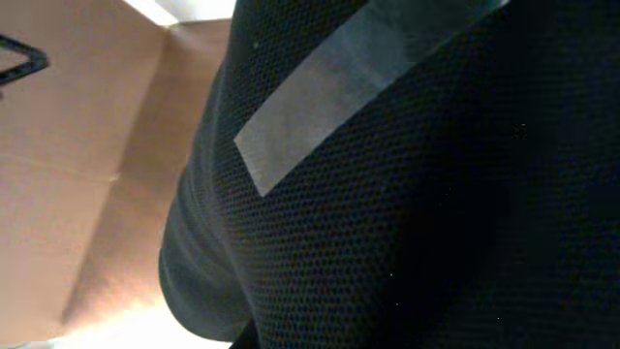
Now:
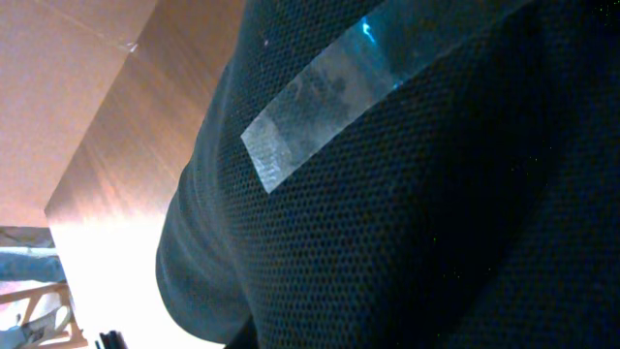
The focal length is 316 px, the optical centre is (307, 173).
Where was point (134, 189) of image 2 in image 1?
[135, 273]
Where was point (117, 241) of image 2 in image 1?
[129, 316]
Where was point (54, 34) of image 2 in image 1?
[59, 181]
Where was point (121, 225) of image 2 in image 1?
[130, 303]
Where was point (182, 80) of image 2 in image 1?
[156, 188]
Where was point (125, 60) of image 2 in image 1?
[109, 186]
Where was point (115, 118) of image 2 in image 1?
[110, 229]
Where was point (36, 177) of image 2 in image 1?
[51, 293]
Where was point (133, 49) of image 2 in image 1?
[116, 177]
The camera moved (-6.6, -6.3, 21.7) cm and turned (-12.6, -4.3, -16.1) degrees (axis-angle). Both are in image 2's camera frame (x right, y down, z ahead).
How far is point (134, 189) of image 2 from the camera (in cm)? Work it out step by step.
Same point in image 1: (135, 273)
Lens distortion: small
Without the rotation = (135, 273) rotated by (12.6, 4.3, 16.1) degrees = (158, 155)
Shift in y = 155 - 189 = -34 px
Pixels from centre = 155 - 173 = -18 px
Depth = (focal length * move down - pixels from centre * move ahead) / shift = (316 * (-6.3) - (-18) * 21.7) / (-34) = (-1990.8 - (-390.6)) / (-34) = -1600.2 / (-34) = 47.1 cm
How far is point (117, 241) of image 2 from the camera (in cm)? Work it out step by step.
Same point in image 1: (129, 316)
Lens distortion: small
Without the rotation = (129, 316) rotated by (12.6, 4.3, 16.1) degrees = (147, 190)
Shift in y = 190 - 241 = -51 px
Pixels from centre = 190 - 173 = 17 px
Depth = (focal length * move down - pixels from centre * move ahead) / shift = (316 * (-6.3) - 17 * 21.7) / (-51) = (-1990.8 - 368.9) / (-51) = -2359.7 / (-51) = 46.3 cm
